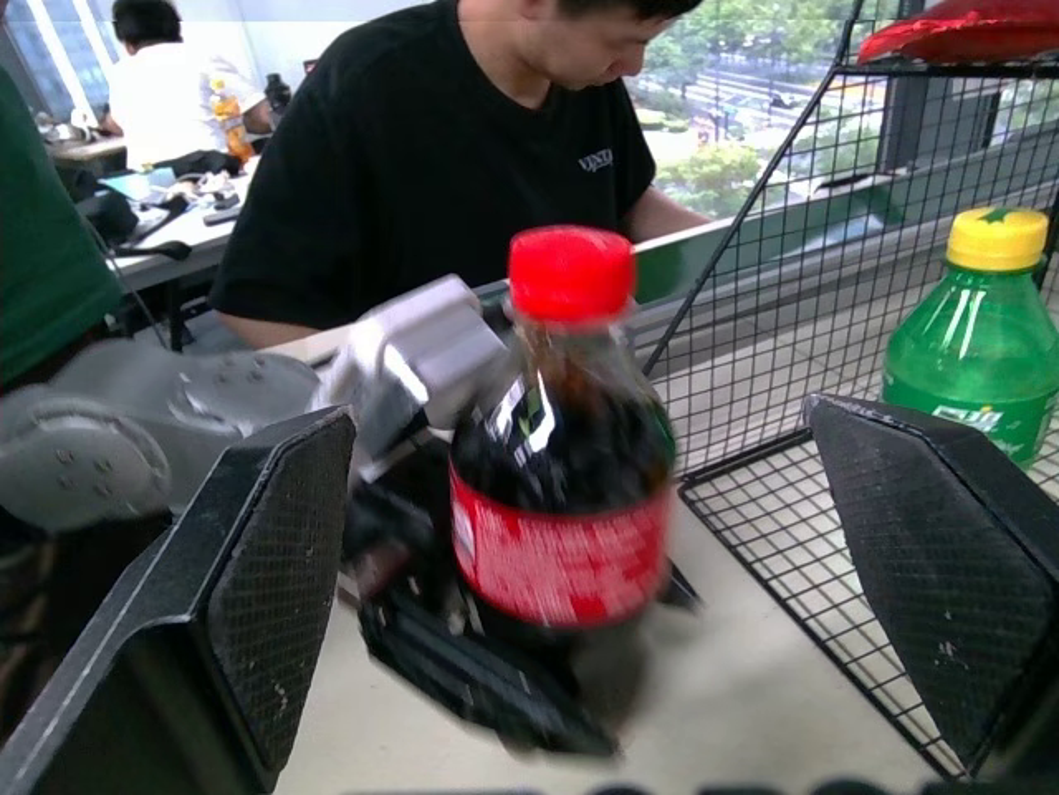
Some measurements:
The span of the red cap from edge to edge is three centimetres.
